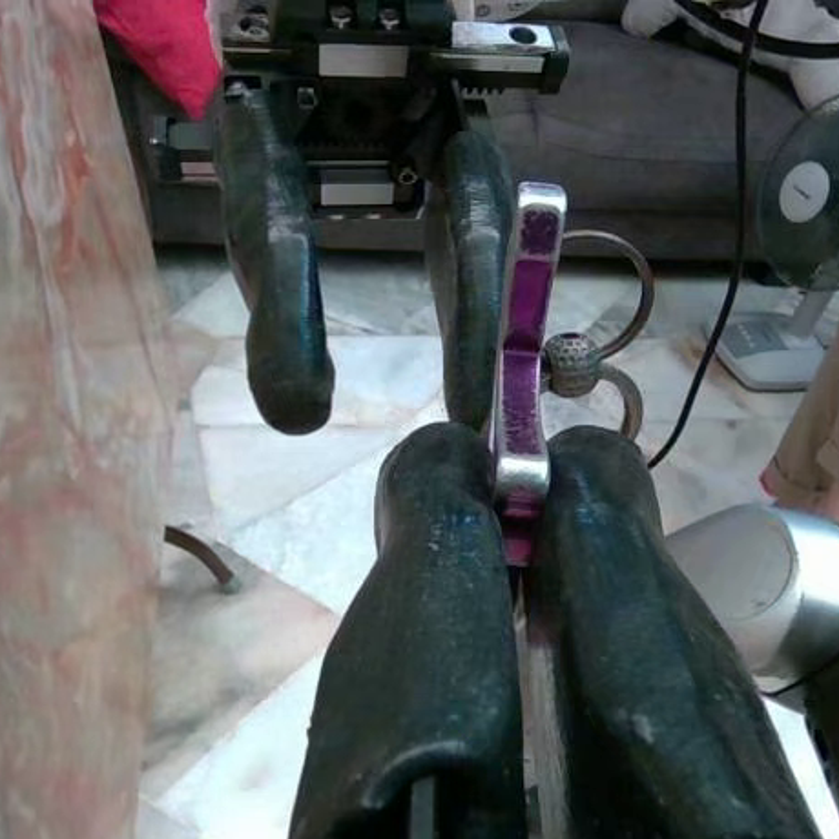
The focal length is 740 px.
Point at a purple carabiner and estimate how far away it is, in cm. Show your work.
Location: (535, 250)
Endpoints: (512, 566), (538, 185)
Size in pixels = √((538 - 512)² + (566 - 185)²) = 382 px
True size ≈ 4.4 cm
Distance = focal length × true size / size in pixels = 740 × 4.4 / 382 = 8.5 cm
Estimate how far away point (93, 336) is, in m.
0.567
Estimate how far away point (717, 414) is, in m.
1.329
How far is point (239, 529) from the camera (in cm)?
104.3
